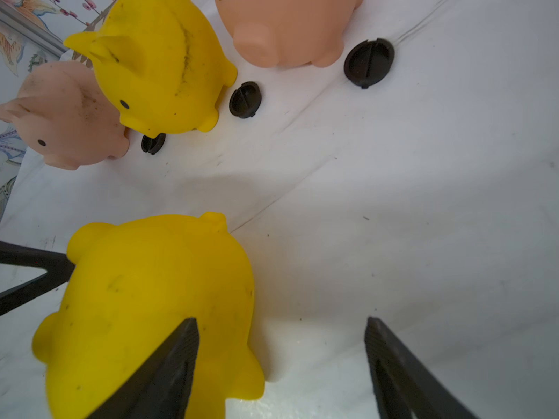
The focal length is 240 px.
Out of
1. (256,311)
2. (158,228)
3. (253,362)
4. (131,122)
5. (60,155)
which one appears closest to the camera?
(158,228)

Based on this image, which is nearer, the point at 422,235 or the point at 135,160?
the point at 422,235

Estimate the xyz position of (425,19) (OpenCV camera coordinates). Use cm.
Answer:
(10.6, -12.9, 16.6)

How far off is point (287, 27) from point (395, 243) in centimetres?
14.2

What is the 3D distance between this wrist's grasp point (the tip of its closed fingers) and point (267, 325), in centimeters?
8.0

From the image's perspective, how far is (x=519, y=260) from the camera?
0.118m

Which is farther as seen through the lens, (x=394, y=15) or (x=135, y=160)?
(x=135, y=160)

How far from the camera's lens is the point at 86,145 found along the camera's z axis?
0.269 m

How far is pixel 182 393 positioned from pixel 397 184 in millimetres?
149

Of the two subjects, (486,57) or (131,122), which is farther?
(131,122)

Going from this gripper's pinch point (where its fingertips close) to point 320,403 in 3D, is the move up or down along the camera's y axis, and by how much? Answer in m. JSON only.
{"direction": "down", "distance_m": 0.061}

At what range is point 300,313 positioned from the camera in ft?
0.530

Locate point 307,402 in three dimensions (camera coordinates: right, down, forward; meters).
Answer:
(0.017, 0.110, 0.148)

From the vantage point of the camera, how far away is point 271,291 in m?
0.175

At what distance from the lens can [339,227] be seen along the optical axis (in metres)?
0.162

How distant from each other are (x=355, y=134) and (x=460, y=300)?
4.49 inches

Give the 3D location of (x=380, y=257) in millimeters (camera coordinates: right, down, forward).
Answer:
(63, 27, 147)

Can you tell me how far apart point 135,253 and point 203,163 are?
14.1cm

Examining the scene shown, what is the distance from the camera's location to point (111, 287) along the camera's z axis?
0.359 feet

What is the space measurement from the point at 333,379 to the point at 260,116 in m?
0.199

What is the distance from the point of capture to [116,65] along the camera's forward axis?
0.547 ft

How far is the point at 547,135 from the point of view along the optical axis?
0.123 metres

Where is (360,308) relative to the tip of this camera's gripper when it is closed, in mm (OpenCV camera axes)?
(49, 9, 49)

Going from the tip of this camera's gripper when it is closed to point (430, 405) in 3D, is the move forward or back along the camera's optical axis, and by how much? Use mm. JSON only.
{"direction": "back", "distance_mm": 38}

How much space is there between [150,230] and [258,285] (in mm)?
88

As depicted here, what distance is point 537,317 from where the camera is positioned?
111 mm

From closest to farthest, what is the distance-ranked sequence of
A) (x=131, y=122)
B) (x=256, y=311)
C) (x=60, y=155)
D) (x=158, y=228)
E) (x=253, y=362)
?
(x=158, y=228) → (x=253, y=362) → (x=256, y=311) → (x=131, y=122) → (x=60, y=155)
